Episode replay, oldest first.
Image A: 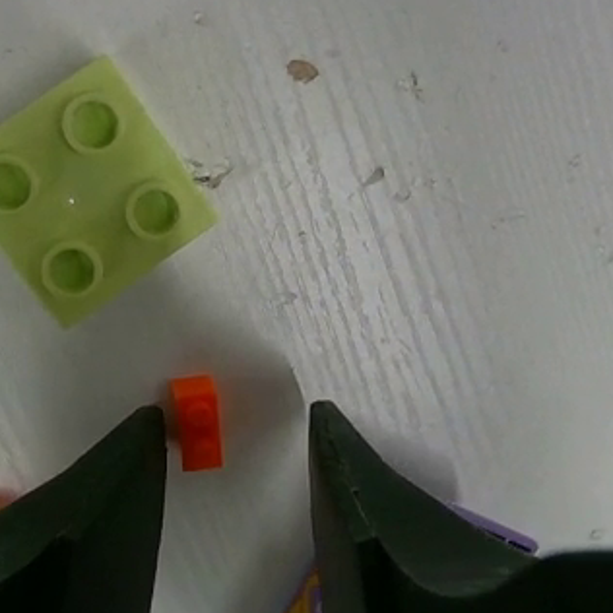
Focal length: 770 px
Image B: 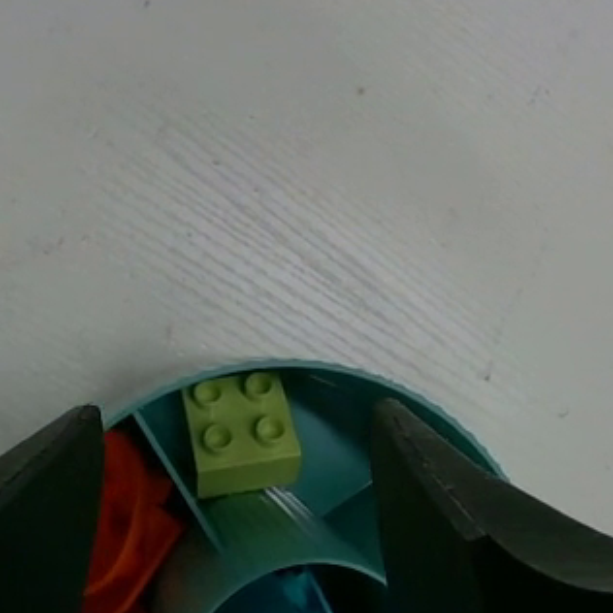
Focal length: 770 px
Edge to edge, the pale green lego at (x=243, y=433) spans 0.030m.
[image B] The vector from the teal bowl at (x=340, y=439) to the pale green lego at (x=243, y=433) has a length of 0.046m.
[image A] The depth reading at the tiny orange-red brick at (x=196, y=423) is 0.149m.
